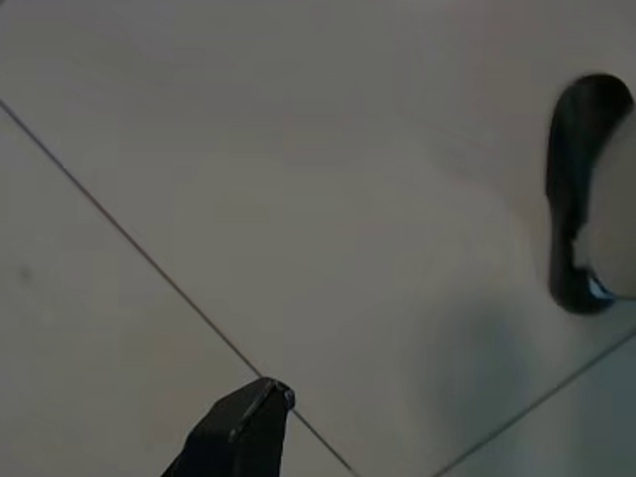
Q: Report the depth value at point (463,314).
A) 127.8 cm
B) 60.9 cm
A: B)
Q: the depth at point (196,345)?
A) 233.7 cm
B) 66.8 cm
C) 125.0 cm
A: B)
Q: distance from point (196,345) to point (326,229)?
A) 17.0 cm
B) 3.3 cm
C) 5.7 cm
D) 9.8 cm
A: A)
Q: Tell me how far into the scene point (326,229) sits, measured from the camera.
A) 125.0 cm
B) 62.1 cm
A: B)
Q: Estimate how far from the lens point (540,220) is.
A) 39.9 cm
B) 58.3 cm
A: B)
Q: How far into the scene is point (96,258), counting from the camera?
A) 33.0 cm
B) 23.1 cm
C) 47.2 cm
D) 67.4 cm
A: D)
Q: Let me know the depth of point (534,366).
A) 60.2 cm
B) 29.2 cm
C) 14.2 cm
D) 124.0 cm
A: A)
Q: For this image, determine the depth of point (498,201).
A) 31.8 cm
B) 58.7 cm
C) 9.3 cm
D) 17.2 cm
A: B)
